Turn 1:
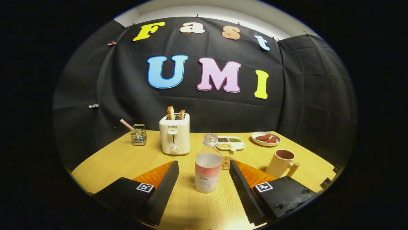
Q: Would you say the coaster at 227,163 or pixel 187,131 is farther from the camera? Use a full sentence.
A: Checking the coaster at 227,163 against pixel 187,131, the farther from the camera turns out to be pixel 187,131.
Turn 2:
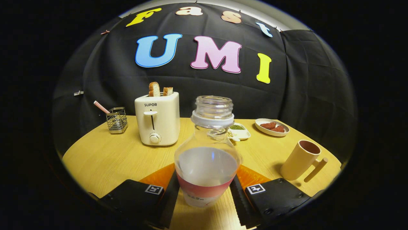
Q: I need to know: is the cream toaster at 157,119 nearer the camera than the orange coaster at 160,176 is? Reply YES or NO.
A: NO
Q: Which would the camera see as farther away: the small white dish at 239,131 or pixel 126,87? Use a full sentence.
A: Of the small white dish at 239,131 and pixel 126,87, the one sitting further away is pixel 126,87.
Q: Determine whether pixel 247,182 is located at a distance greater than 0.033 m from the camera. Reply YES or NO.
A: YES
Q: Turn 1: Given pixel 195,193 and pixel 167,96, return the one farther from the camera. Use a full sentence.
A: Of pixel 195,193 and pixel 167,96, the camera is farther from pixel 167,96.
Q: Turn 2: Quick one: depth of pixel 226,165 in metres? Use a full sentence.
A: The camera sees pixel 226,165 at a depth of 0.076 m.
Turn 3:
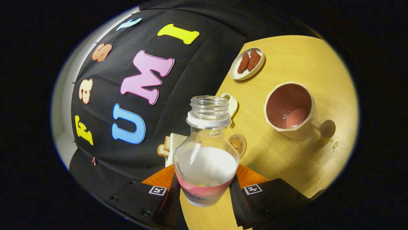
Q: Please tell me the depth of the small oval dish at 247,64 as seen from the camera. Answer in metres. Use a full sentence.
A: The distance between the lens and the small oval dish at 247,64 is 0.388 m.
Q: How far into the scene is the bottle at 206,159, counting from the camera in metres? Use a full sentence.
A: From the lens, the bottle at 206,159 is about 0.075 m away.
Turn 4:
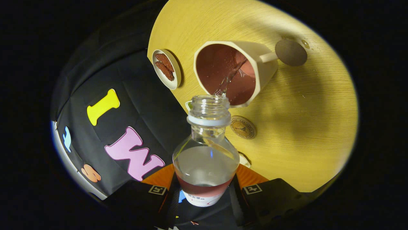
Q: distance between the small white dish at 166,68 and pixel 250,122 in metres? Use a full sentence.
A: The straight-line distance between the small white dish at 166,68 and pixel 250,122 is 0.360 m.
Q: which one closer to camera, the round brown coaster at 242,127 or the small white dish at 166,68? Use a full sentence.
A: Of the round brown coaster at 242,127 and the small white dish at 166,68, the camera is closer to the round brown coaster.
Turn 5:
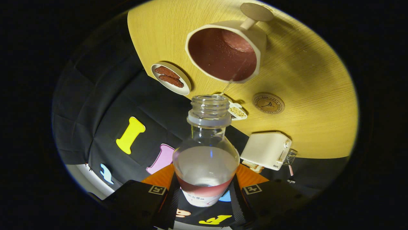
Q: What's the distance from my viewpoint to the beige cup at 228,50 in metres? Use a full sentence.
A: The beige cup at 228,50 is at a depth of 0.126 m.
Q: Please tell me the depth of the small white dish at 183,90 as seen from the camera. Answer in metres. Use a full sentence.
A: In this image, the depth of the small white dish at 183,90 is roughly 0.447 m.
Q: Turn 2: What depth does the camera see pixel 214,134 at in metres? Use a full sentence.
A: The distance between the camera and pixel 214,134 comes out to 0.078 m.
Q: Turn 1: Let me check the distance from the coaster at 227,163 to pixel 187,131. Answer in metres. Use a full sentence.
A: The coaster at 227,163 and pixel 187,131 are 0.196 m apart.
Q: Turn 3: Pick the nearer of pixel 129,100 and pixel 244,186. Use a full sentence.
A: Out of pixel 129,100 and pixel 244,186, closest to the camera is pixel 244,186.
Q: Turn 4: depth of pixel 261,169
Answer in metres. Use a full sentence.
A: The distance from the camera to pixel 261,169 is 0.364 m.
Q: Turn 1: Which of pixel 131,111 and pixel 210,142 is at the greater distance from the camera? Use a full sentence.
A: Depth comparison of pixel 131,111 and pixel 210,142: the farther is pixel 131,111.
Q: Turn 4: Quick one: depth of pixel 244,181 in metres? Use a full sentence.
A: The depth of pixel 244,181 is 0.076 m.
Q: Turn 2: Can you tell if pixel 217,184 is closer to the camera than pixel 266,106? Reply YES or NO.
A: YES
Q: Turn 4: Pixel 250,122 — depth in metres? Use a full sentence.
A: Relative to the camera, pixel 250,122 sits at a depth of 0.248 m.
